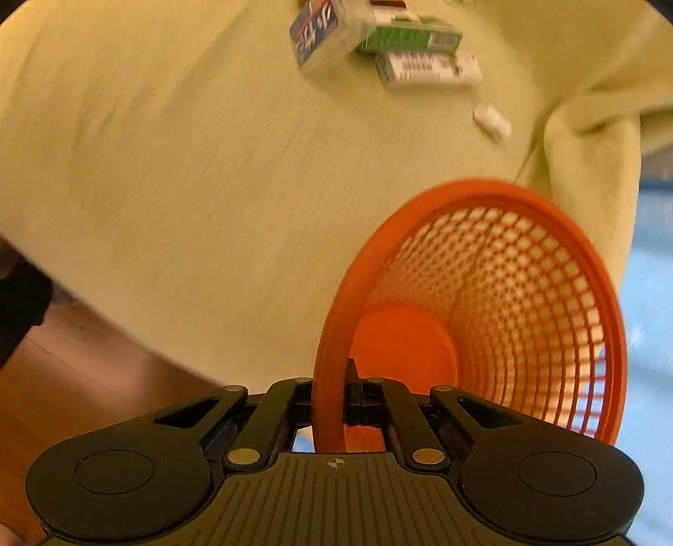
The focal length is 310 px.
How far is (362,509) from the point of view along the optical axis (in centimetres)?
4.2

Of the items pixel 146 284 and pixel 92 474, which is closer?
pixel 92 474

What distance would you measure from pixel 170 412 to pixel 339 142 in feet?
0.867

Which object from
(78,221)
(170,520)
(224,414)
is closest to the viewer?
(170,520)

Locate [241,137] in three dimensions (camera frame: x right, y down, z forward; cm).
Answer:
(-7.9, -13.9, 23.7)

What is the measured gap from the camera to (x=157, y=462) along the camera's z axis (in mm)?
49

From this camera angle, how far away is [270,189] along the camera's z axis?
250 mm

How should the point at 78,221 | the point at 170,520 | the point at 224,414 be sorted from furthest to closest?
the point at 78,221 → the point at 224,414 → the point at 170,520

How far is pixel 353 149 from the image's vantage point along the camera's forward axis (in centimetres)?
26.8

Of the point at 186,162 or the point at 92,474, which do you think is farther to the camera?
the point at 186,162

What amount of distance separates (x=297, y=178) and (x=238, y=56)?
14.2cm

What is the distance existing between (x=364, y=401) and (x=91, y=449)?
3.06 inches

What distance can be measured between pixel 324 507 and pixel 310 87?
0.307 meters

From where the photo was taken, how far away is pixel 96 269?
0.213 meters

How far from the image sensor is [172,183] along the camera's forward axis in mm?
222

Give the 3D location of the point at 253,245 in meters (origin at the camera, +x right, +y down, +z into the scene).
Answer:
(-0.065, -0.043, 0.250)

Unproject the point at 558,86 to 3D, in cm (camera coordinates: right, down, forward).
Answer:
(36.8, -34.2, 31.2)

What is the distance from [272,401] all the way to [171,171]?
0.739ft

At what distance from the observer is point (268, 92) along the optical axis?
0.236 meters

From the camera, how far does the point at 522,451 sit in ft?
0.169

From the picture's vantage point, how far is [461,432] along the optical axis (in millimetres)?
65

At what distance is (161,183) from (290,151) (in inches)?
4.56

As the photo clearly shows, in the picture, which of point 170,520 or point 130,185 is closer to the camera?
point 170,520
